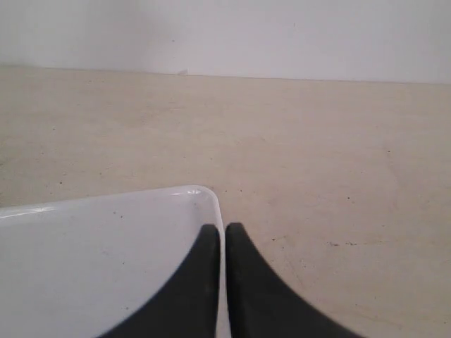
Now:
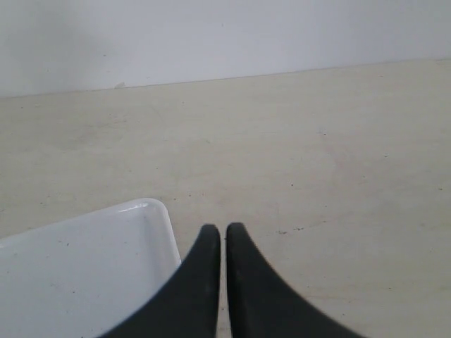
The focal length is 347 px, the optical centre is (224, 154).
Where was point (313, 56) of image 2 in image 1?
[384, 68]
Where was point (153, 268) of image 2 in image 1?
hidden
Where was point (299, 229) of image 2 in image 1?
[352, 244]
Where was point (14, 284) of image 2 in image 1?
[68, 246]
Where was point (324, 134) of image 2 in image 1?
[388, 150]
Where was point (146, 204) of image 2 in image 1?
[198, 191]
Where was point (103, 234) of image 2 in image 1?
[154, 213]
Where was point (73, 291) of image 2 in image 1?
[122, 262]
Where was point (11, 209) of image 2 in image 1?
[72, 174]
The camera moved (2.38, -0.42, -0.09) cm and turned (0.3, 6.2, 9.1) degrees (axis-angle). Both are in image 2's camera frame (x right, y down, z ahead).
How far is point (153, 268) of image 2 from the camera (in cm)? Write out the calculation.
In image 1: hidden, so can't triangulate
Depth by eye ≈ 33.2 cm
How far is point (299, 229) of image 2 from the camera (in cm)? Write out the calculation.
In image 1: (352, 244)
Lens distortion: small
Without the rotation = (352, 244) rotated by (-0.3, -6.2, -9.1) degrees = (323, 225)
Parallax in x = 323 − 299 = 24 px
Pixels from centre = 323 − 224 = 99 px
Depth = (focal length × move right − pixels from centre × move ahead) / parallax = (347 × 2.38 − 99 × (-0.09)) / 24 = (825.86 − (-8.91)) / 24 = 834.77 / 24 = 34.8 cm
